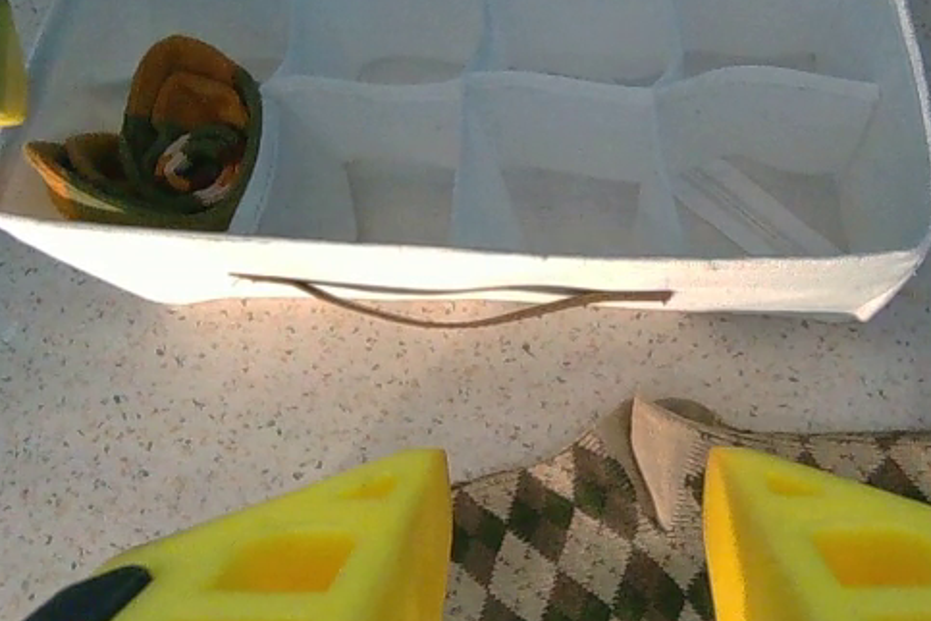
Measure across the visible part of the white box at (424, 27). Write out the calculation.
Physical size: about 32.2 cm
Edge pixels: (45, 27), (912, 27)
Size in the image = 912 - 45 = 867 px
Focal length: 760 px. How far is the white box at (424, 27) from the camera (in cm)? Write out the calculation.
Depth = focal length * physical size / size in the image = 760 * 32.2 / 867 = 28.2 cm
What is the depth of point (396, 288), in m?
0.299
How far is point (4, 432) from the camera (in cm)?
34.0
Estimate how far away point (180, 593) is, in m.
0.060
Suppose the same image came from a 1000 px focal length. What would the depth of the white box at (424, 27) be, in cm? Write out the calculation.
Depth = focal length * physical size / size in the image = 1000 * 32.2 / 867 = 37.1 cm
